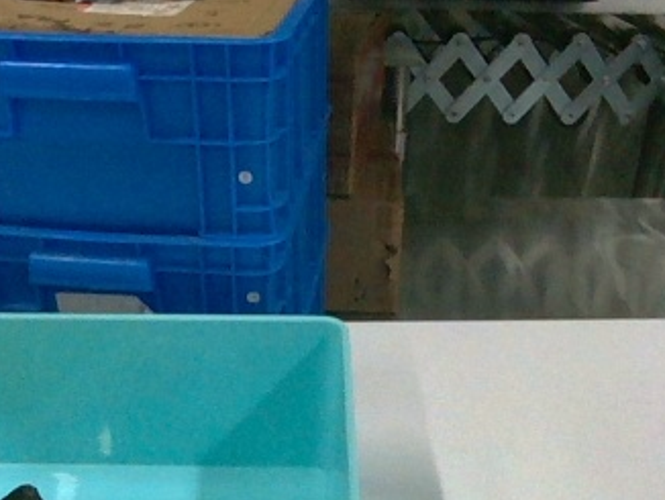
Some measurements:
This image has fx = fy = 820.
[request] How distant is the surface at column 123, row 68 from the surface at column 270, row 180?
A) 8.9cm B) 5.7cm C) 13.7cm
[reply] C) 13.7cm
[request] Tell me how far into the scene the surface at column 311, row 196 sits, measured from the camera.
A) 161.7cm B) 42.7cm C) 83.1cm D) 314.5cm
[reply] C) 83.1cm
[request] Check: the surface at column 266, row 3 nearer than 200cm to camera?
A) Yes B) No
[reply] A) Yes
[request] the surface at column 343, row 201 further than 270cm from cam
A) No B) Yes
[reply] A) No
[request] Distance from the surface at column 343, row 201 to the surface at column 302, row 41?
A) 39.2cm B) 67.6cm C) 116.7cm
[reply] A) 39.2cm
